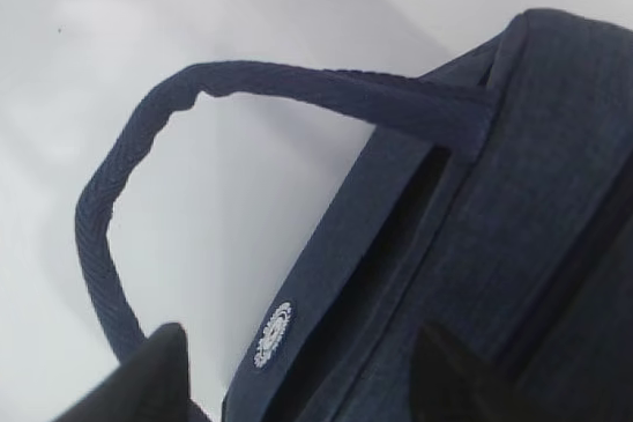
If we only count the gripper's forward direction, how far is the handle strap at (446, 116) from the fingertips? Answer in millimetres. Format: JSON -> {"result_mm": 41}
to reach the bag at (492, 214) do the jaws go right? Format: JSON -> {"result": true}
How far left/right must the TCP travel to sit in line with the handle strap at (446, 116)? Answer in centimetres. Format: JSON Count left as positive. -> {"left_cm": -3.6}
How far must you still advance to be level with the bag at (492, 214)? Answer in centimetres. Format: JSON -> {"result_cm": 3.2}
